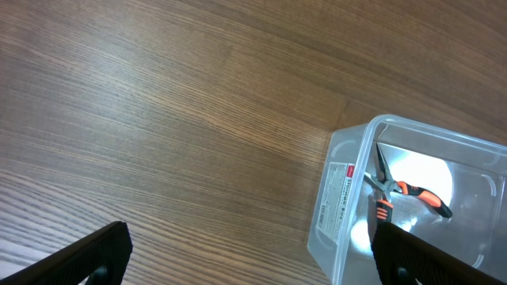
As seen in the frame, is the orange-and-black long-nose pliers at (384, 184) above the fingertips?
Yes.
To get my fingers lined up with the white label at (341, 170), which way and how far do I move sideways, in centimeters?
9.4 centimeters right.
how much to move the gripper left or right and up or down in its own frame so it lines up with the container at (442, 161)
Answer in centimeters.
27.0 centimeters right, then 11.1 centimeters down.
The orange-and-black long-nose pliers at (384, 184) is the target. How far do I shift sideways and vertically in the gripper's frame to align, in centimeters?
17.1 centimeters right, then 12.4 centimeters down.
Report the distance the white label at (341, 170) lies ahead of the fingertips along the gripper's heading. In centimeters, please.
~16.5 centimeters.
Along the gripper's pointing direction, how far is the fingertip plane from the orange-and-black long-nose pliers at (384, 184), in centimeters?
~20.7 centimeters.
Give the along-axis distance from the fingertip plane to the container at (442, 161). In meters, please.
~0.246 meters.
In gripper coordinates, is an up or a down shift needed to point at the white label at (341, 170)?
Down.
